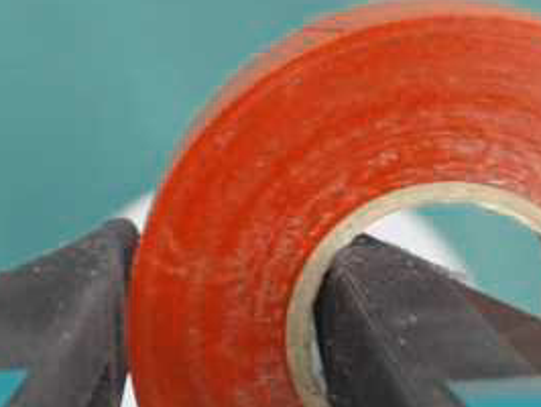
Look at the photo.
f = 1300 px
The distance from the camera to the orange tape roll @ (x=450, y=104) comes out to thirteen centimetres.
In this image, the depth of the point at (x=436, y=149) is roughly thirteen centimetres.
The estimated depth of the point at (x=304, y=249) from the camera is thirteen centimetres.
The camera depth at the point at (x=106, y=355) is fourteen centimetres.
The point at (x=145, y=363) and the orange tape roll @ (x=450, y=104) sit about four centimetres from each other.
